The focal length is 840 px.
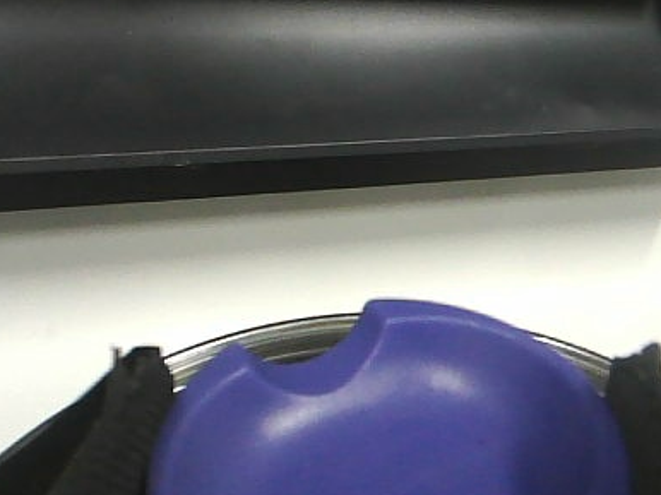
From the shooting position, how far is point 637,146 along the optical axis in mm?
430

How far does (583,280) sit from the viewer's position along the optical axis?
0.52 metres

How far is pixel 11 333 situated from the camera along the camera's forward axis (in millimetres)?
434

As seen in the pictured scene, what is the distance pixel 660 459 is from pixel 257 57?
33.2cm

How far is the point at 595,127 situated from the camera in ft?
1.41

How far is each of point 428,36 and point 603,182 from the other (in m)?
0.16

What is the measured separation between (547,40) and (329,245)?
16.4 centimetres

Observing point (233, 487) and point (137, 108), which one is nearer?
point (233, 487)

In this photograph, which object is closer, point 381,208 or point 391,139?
point 391,139

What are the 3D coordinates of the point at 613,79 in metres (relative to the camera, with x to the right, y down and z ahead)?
(0.155, -0.091, 0.446)

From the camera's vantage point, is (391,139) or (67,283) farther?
(67,283)

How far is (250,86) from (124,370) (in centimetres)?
30.3

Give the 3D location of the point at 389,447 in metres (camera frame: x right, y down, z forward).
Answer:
(0.007, 0.023, 0.102)

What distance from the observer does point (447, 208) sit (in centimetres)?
48.3

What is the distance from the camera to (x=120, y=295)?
17.47 inches

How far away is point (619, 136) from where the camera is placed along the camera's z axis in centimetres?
42.7

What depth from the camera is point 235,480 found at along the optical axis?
0.325 feet

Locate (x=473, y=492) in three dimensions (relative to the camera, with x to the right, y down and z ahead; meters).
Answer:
(0.017, 0.028, 0.101)

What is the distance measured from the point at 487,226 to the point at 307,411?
402 mm

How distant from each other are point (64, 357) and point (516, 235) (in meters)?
0.26

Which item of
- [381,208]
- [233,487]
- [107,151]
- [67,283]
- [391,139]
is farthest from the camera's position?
[381,208]

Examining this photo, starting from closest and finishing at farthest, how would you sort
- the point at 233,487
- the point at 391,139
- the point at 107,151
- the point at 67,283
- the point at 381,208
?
the point at 233,487 < the point at 107,151 < the point at 391,139 < the point at 67,283 < the point at 381,208

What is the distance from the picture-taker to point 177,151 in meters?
0.36
